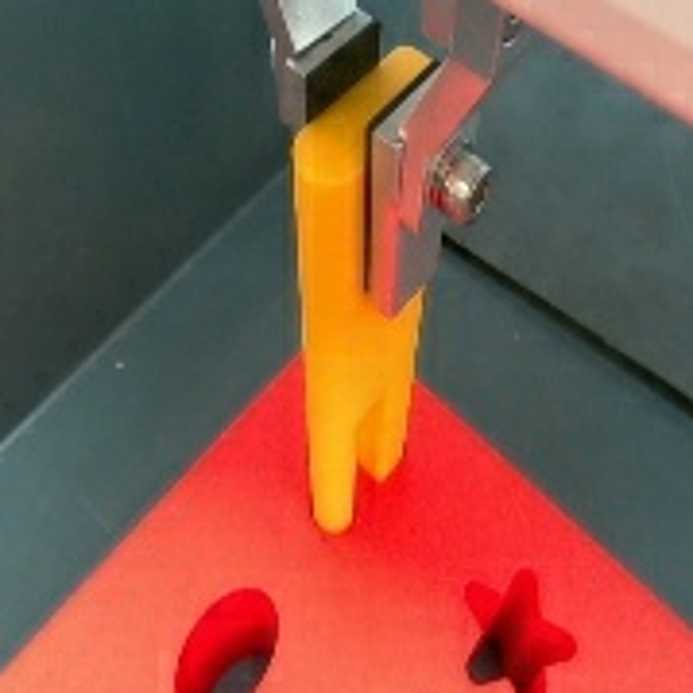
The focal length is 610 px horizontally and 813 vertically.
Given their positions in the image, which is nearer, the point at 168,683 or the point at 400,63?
the point at 400,63

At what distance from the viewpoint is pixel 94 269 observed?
0.984 feet

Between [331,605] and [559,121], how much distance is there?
239mm

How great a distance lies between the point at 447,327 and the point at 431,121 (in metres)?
0.226

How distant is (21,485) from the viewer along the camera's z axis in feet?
0.881

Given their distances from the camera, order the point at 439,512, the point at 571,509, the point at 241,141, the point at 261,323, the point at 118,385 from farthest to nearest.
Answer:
the point at 241,141
the point at 261,323
the point at 118,385
the point at 571,509
the point at 439,512

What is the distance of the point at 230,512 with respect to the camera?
8.42 inches

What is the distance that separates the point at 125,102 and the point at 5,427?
130 mm

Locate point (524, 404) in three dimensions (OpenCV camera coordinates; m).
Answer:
(0.091, 0.022, 0.310)

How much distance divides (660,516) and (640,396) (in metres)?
0.054

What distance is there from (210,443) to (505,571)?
0.474ft

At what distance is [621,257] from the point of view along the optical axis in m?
0.320

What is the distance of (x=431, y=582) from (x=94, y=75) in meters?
0.223

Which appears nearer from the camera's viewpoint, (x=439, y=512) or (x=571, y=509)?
(x=439, y=512)

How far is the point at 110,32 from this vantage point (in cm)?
27.7

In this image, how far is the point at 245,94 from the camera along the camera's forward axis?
1.149 feet

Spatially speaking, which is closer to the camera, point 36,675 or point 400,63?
point 400,63

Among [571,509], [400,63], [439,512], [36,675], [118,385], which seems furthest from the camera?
[118,385]

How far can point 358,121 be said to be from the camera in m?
0.128

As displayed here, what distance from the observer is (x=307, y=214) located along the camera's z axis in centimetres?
12.9

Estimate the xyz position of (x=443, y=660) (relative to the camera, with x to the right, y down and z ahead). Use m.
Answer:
(0.031, 0.076, 0.192)

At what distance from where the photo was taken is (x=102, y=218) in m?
0.297

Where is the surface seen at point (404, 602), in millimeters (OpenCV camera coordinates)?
(19, 64, 201)
